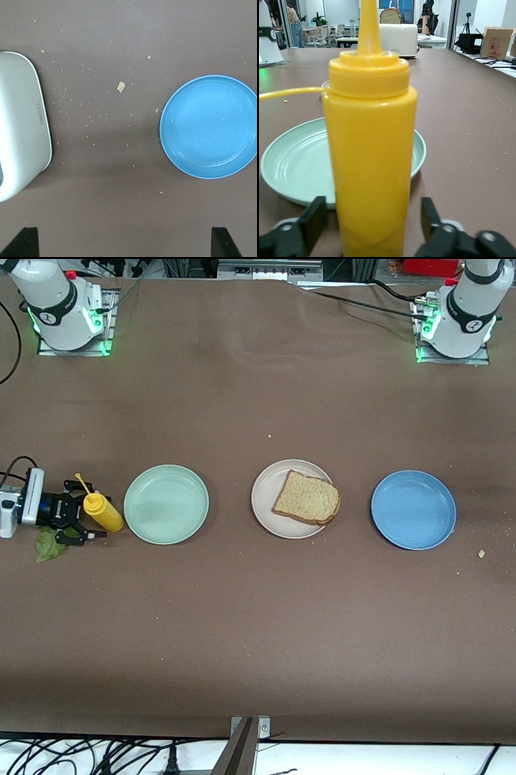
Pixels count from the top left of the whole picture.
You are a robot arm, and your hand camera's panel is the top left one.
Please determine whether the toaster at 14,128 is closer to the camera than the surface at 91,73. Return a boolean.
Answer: true
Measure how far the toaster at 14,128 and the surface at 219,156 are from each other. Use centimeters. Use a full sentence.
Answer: The 3D distance between the toaster at 14,128 and the surface at 219,156 comes to 37 centimeters.
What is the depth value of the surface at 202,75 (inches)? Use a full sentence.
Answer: From the lens, the surface at 202,75 is about 21 inches away.
